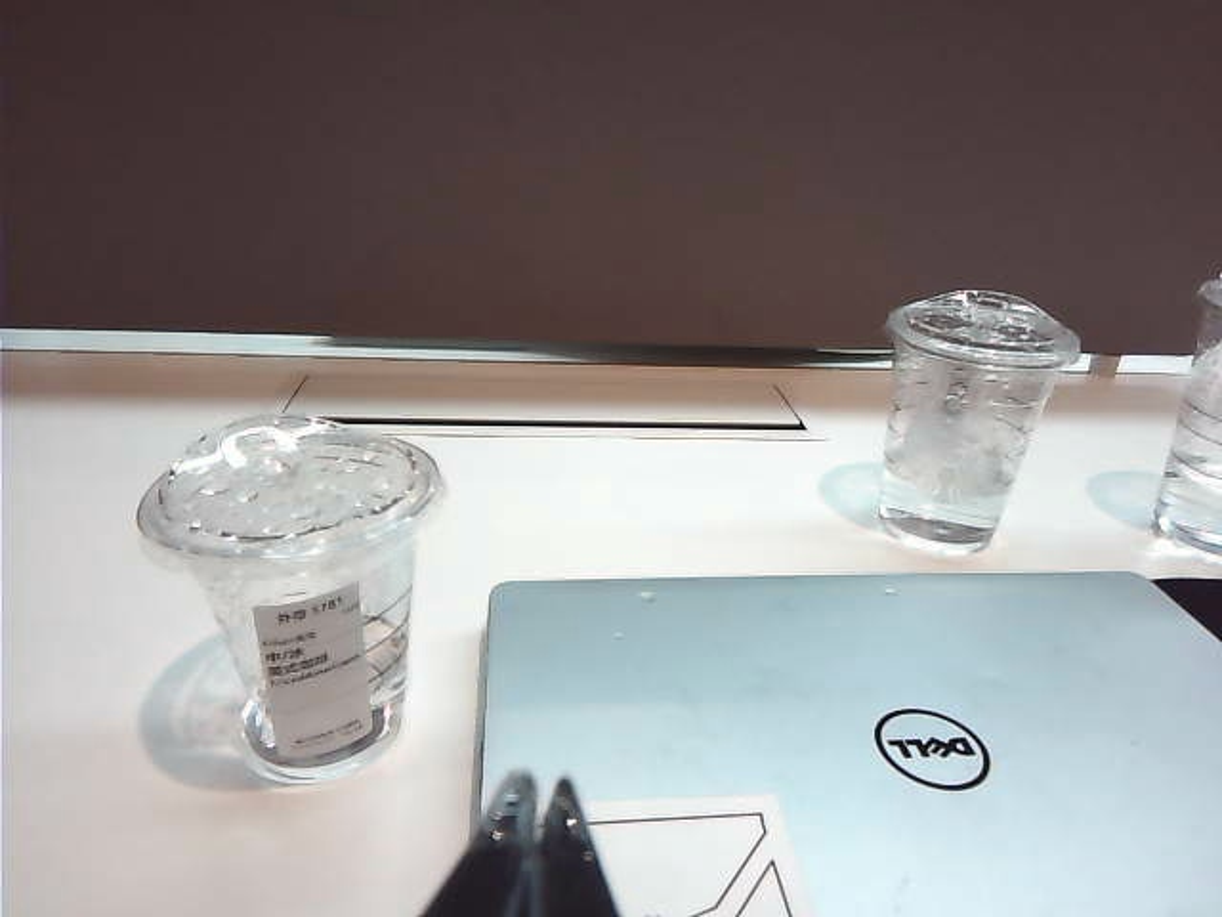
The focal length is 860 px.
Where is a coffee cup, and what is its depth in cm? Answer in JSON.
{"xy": [296, 595], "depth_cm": 27.2}
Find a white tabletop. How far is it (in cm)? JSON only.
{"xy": [115, 805], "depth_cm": 30.4}
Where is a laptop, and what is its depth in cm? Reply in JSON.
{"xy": [841, 734], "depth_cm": 32.5}
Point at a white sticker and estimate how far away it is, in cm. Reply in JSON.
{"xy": [678, 862], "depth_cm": 27.0}
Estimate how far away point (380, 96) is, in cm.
63.1
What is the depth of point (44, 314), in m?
0.687
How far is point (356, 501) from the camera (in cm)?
28.7
